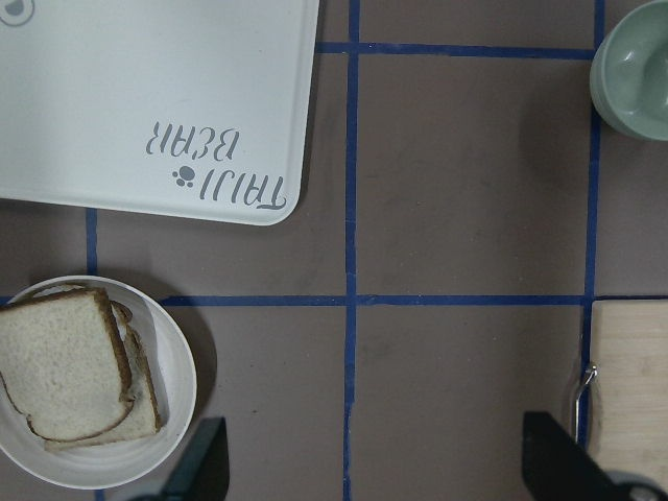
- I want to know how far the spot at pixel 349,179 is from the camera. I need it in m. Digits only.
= 0.46
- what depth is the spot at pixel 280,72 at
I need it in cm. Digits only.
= 45
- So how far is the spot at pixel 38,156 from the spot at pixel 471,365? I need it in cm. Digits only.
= 46
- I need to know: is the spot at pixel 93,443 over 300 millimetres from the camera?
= yes
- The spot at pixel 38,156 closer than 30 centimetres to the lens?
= no
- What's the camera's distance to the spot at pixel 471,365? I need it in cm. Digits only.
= 48
